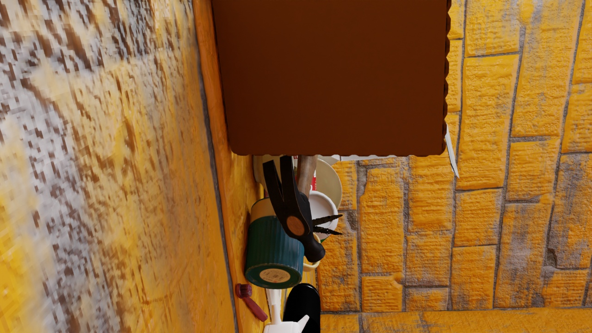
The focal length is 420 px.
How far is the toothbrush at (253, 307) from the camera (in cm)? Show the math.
Edge pixels: (241, 283), (262, 322)
Actual size parallel to the image plane ≈ 6.1 cm
Size in the image = sqrt((262 - 241)^2 + (322 - 283)^2) = 44 px
Distance = focal length * actual size / size in the image = 420 * 6.1 / 44 = 58.2 cm
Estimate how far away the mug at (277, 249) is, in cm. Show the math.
Edge pixels: (269, 198), (262, 287)
Actual size parallel to the image plane ≈ 12.8 cm
Size in the image = sqrt((269 - 262)^2 + (287 - 198)^2) = 89 px
Distance = focal length * actual size / size in the image = 420 * 12.8 / 89 = 60.4 cm
